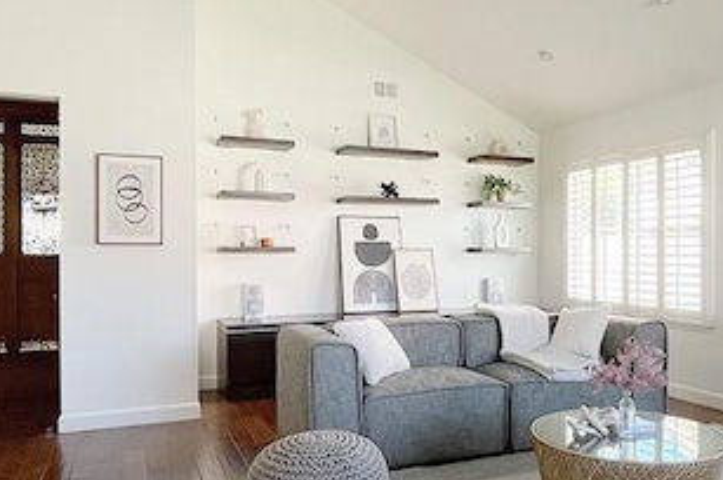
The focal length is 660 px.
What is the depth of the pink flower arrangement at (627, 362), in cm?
284.6
